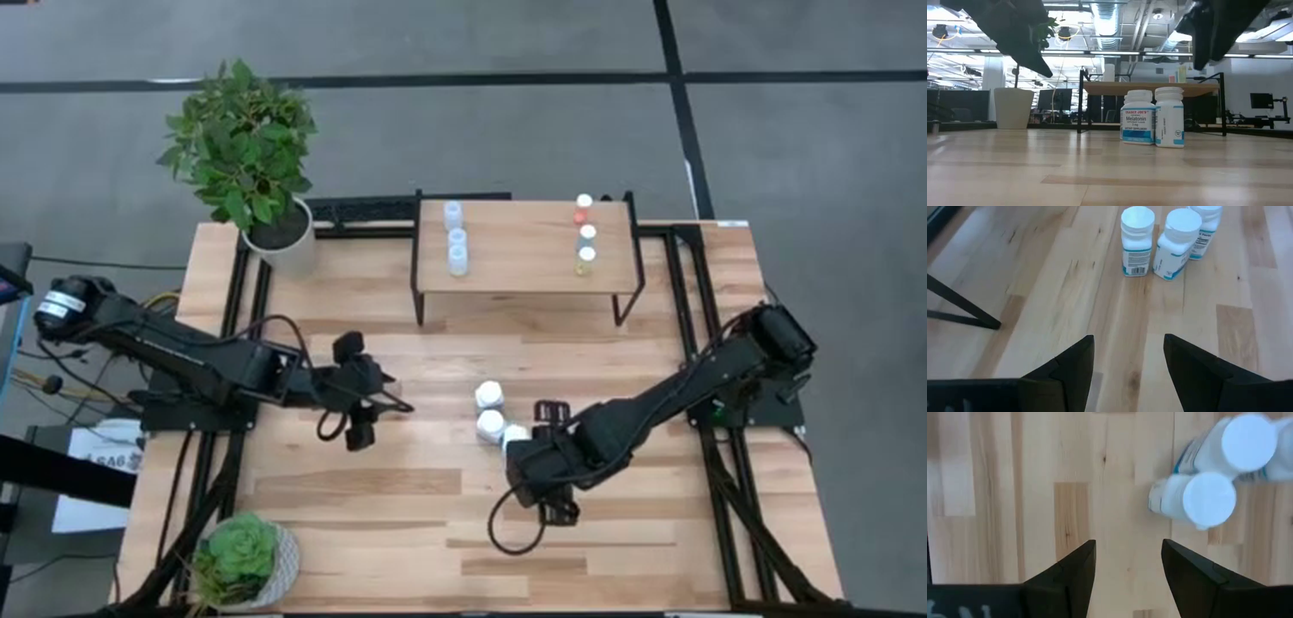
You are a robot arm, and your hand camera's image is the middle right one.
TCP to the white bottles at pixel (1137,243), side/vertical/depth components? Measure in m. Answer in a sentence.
0.020 metres to the right, 0.056 metres up and 0.139 metres forward to get there.
